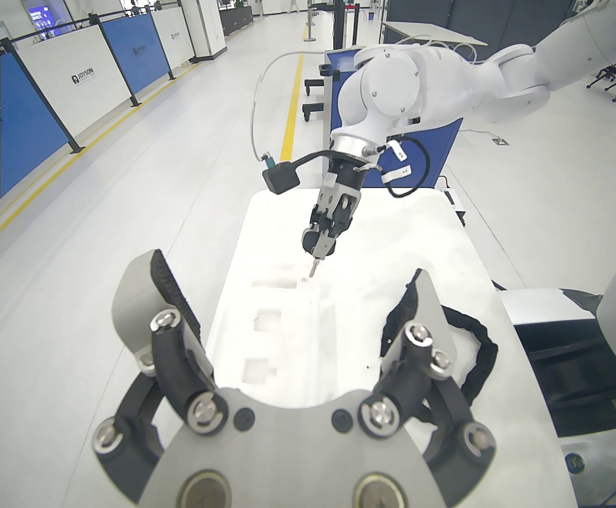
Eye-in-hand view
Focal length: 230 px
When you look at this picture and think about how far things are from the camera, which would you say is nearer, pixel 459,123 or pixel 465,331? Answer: pixel 465,331
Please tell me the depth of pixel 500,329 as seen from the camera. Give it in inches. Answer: about 16.6 inches
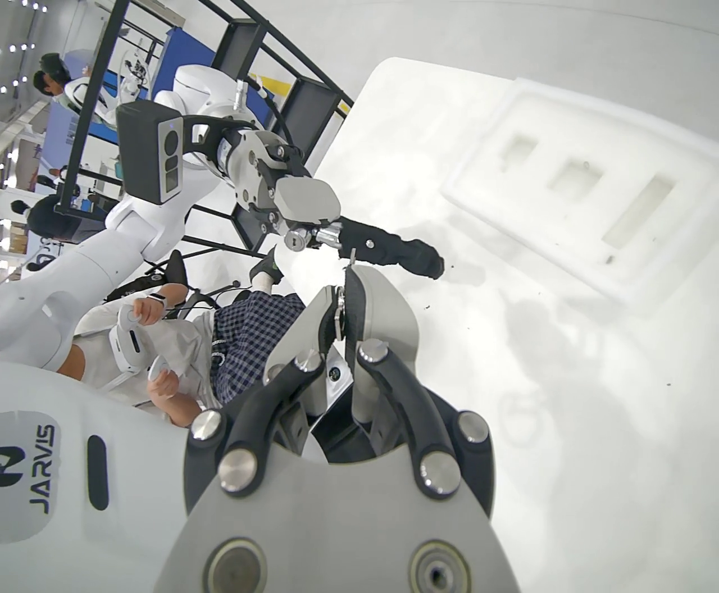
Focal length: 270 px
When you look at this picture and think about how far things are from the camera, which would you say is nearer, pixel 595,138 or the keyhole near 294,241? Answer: the keyhole near 294,241
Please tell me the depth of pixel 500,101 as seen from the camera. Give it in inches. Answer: about 16.1 inches
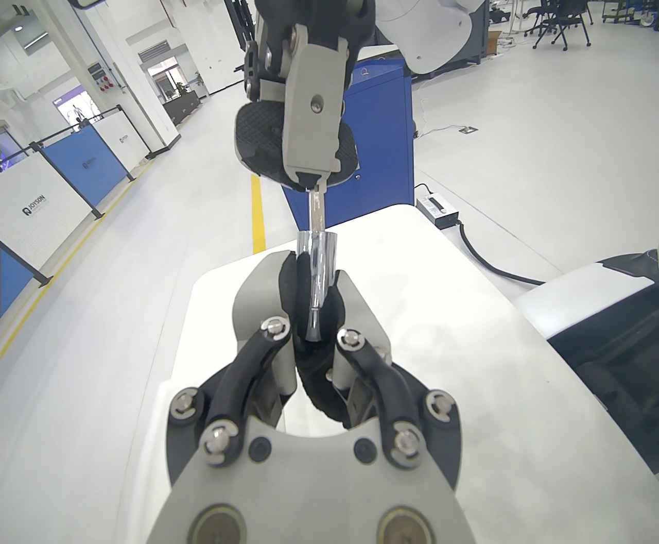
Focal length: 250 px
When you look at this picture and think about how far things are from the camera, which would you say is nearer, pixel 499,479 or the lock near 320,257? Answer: the lock near 320,257
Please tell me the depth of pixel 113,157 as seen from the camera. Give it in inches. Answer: about 161.5 inches
